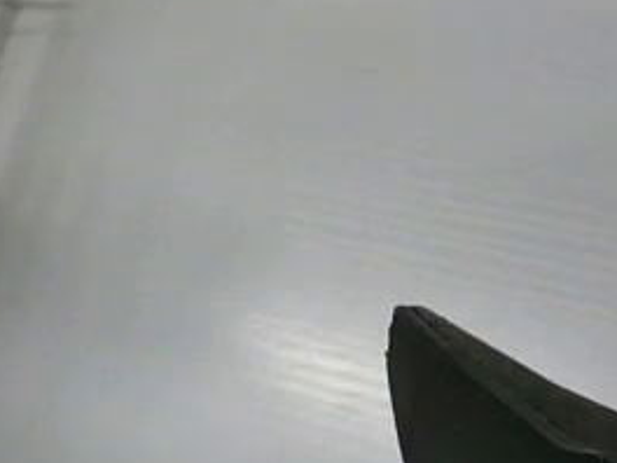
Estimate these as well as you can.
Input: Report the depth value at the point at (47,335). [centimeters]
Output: 35.8 centimeters
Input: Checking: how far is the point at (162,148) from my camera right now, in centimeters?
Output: 36.2 centimeters
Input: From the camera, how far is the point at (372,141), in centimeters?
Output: 32.5 centimeters
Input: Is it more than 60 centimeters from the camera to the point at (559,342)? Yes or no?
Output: no
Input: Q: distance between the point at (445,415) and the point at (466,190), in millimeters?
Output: 189 millimeters
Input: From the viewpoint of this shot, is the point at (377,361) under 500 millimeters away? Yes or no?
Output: yes
